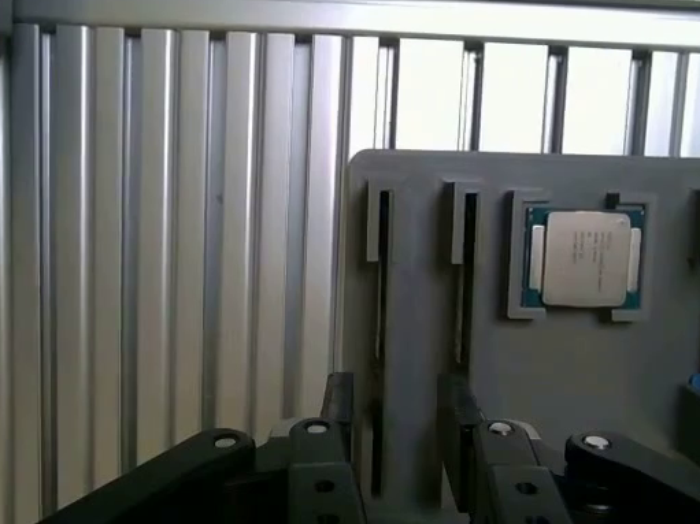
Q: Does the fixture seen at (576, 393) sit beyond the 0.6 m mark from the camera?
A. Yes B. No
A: B
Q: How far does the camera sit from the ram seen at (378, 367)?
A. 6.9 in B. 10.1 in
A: B
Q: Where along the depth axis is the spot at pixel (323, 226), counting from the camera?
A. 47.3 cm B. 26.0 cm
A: B
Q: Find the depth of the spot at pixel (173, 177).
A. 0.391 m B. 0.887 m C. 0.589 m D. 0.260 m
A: D
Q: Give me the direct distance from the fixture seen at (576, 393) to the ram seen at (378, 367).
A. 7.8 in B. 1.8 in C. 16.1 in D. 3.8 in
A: D
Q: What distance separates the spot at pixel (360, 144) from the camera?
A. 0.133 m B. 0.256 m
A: B
